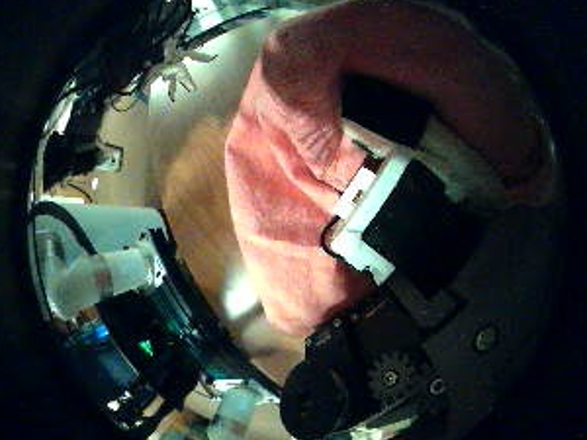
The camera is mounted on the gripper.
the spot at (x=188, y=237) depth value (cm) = 19.7
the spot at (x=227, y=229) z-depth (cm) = 19.0
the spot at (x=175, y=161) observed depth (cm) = 20.0
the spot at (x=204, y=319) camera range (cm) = 27.3
